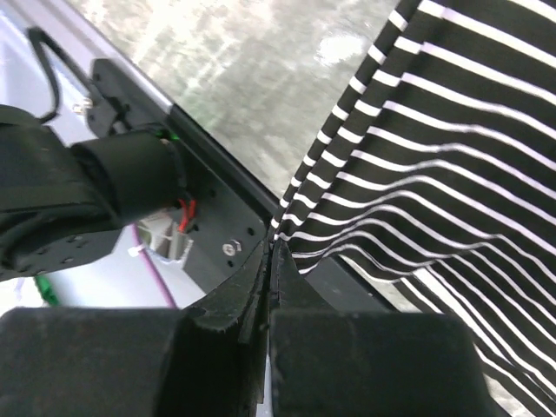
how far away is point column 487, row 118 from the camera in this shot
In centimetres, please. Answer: 13.8
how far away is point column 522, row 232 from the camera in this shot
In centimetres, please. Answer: 15.0
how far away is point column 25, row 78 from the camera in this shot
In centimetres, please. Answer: 37.0
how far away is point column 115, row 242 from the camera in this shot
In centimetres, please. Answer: 21.2
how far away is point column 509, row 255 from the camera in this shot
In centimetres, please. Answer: 15.8
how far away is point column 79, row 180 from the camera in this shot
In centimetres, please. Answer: 18.2
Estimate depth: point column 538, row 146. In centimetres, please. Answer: 13.3
